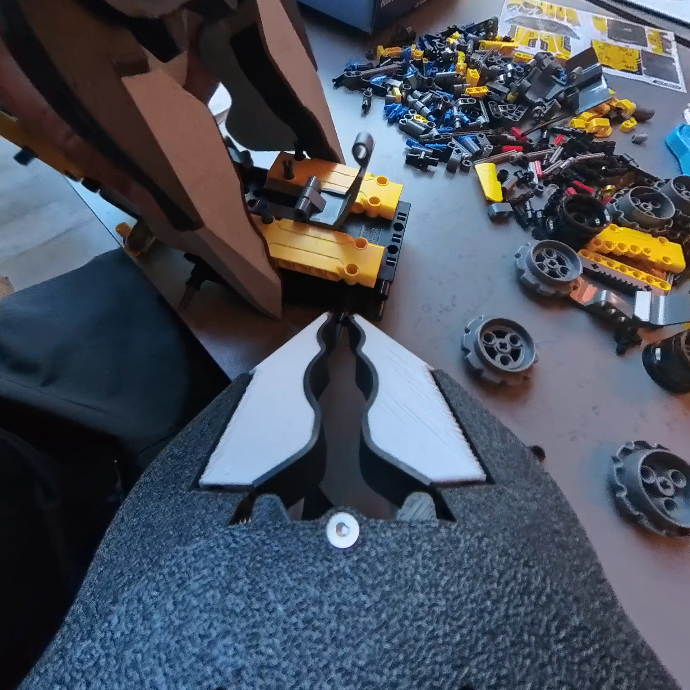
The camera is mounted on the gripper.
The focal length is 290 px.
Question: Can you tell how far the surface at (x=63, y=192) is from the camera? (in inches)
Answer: 41.3 inches

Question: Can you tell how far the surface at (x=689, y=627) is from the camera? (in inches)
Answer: 4.6 inches

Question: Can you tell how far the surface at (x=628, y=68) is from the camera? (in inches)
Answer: 11.5 inches

